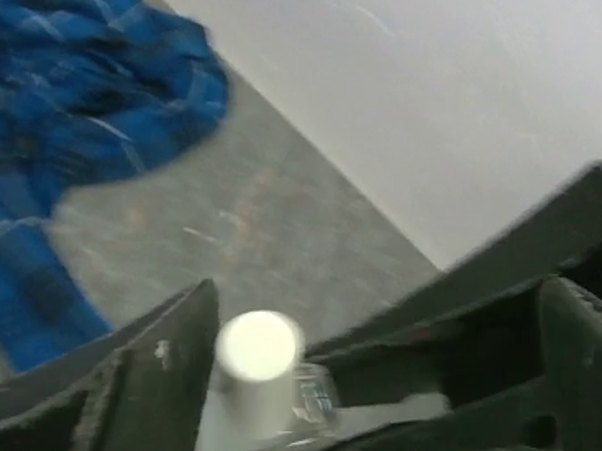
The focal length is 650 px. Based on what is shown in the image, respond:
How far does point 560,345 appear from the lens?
0.130 metres

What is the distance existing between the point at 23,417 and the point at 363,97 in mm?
774

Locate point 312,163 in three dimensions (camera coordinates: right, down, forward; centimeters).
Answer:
(1.6, -7.9, 82.2)

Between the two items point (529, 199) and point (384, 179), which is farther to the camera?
point (384, 179)

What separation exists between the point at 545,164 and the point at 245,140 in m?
0.359

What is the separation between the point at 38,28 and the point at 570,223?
60.6 centimetres

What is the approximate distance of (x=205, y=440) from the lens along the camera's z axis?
15.6cm

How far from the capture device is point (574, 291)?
5.06 inches

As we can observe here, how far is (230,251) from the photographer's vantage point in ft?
2.253

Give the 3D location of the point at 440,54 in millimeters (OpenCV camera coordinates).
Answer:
(163, -200, 737)

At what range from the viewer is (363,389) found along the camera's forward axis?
0.588ft

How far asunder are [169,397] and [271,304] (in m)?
0.551

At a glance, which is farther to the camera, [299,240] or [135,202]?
[299,240]

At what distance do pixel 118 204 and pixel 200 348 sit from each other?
546mm

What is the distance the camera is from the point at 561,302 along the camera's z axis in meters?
0.129

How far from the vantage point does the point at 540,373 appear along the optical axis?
0.554ft

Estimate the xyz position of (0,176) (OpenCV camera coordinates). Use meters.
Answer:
(-0.239, -0.040, 0.549)

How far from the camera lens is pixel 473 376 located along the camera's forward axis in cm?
18.3

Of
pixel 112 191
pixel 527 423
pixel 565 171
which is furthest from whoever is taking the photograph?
pixel 565 171

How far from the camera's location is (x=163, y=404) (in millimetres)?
119

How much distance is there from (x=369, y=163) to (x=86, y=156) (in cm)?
37.0

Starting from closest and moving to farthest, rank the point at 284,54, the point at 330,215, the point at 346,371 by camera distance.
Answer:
the point at 346,371 < the point at 330,215 < the point at 284,54
